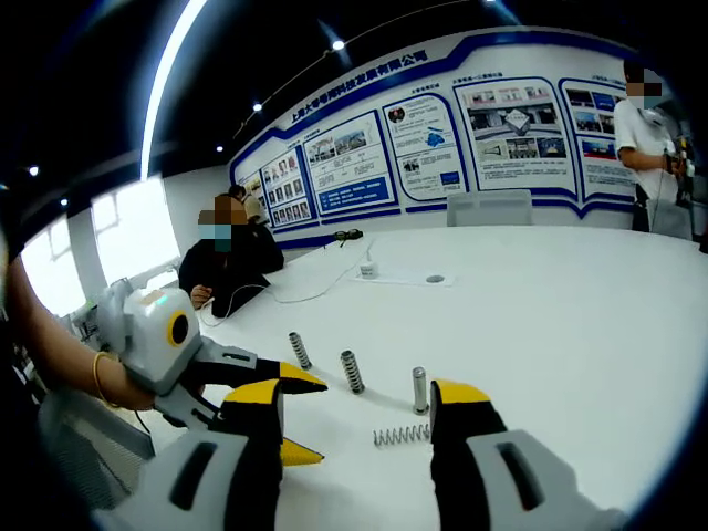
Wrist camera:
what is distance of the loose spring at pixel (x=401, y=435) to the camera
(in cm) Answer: 17.8cm.
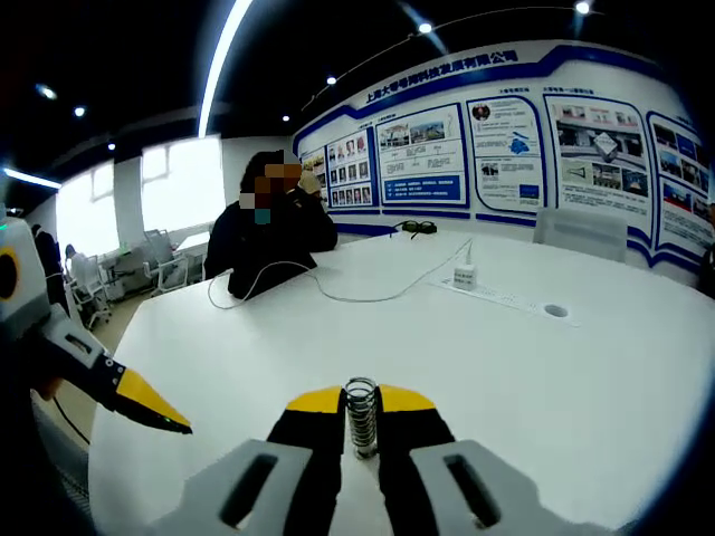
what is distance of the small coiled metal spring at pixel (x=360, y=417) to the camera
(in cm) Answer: 11.0cm.
